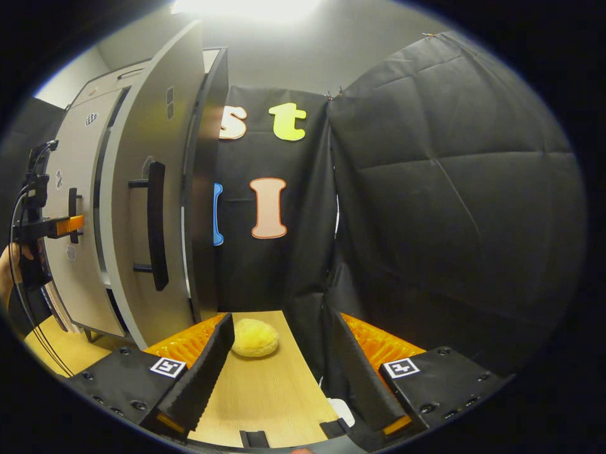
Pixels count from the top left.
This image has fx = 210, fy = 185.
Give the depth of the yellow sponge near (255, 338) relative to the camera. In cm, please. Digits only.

53.0

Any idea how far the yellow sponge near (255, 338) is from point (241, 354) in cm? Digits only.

8.1

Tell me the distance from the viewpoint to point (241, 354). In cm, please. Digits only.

49.8

